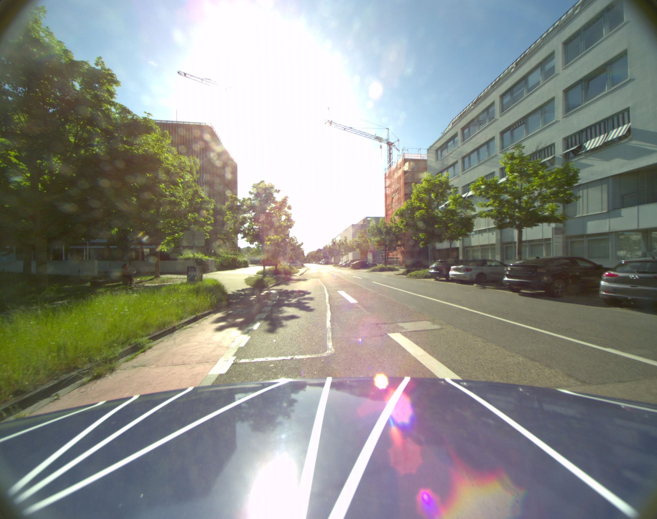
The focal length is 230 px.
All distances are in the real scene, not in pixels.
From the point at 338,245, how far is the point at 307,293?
49971 mm

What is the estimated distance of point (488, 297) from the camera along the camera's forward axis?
9.24m

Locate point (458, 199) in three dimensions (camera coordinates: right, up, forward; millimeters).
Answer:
(10359, 5019, 18568)

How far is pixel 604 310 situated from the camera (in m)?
6.91

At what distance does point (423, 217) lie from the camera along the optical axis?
17747mm

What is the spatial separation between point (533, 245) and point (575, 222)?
3706mm

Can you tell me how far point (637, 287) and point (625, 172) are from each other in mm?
13501

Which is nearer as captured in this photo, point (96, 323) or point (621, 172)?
point (96, 323)

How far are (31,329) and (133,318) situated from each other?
140 centimetres

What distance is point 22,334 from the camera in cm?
368

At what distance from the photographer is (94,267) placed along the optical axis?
1760 cm

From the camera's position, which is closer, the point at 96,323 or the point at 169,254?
the point at 96,323

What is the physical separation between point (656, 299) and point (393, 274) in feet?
56.5

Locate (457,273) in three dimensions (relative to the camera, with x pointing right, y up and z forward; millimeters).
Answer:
(7507, -687, 13563)

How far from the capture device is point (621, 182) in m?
14.2

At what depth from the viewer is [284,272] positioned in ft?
79.9

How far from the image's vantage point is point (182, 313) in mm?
6333

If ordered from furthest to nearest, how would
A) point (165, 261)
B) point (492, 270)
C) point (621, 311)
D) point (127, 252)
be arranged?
1. point (127, 252)
2. point (165, 261)
3. point (492, 270)
4. point (621, 311)

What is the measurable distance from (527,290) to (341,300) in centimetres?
719

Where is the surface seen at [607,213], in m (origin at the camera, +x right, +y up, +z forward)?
(17.66, 3.08, 14.65)

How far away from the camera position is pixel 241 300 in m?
10.0

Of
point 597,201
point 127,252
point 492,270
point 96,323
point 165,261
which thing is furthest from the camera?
point 127,252

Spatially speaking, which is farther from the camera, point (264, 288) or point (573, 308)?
point (264, 288)
